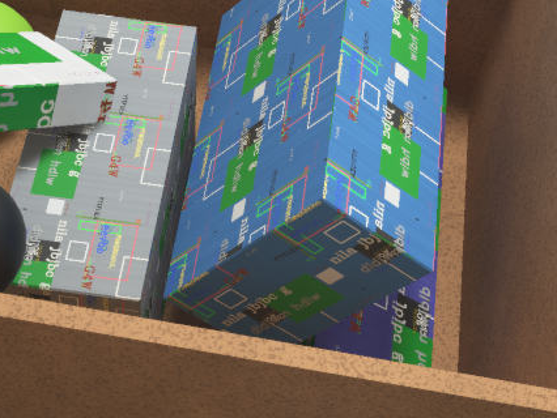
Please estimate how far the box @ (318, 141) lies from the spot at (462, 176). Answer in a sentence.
The 3D distance between the box @ (318, 141) and the spot at (462, 176) comes to 24.6cm.
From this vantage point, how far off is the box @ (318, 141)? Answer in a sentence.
The box @ (318, 141) sits 52.7cm from the camera.
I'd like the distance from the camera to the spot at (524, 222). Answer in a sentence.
Relative to the camera, the spot at (524, 222) sits at a depth of 59.7cm.
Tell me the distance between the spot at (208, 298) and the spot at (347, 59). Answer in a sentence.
distance from the spot at (208, 298) to the spot at (347, 59) is roughly 11.7cm
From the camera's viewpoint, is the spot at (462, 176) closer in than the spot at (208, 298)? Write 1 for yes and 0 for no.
0
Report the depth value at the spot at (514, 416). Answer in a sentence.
In camera coordinates, the spot at (514, 416) has a depth of 49.5cm.
